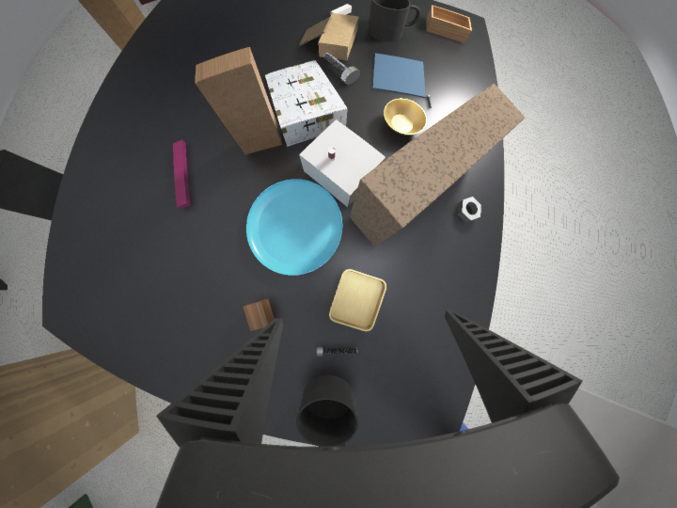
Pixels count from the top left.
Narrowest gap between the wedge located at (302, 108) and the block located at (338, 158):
1.6 cm
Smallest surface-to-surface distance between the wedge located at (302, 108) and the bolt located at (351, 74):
1.8 cm
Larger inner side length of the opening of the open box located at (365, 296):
8.1 cm
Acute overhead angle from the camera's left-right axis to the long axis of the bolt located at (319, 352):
1°
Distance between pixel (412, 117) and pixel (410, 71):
12.8 cm
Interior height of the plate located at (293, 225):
1.3 cm
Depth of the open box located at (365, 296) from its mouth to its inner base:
2.4 cm
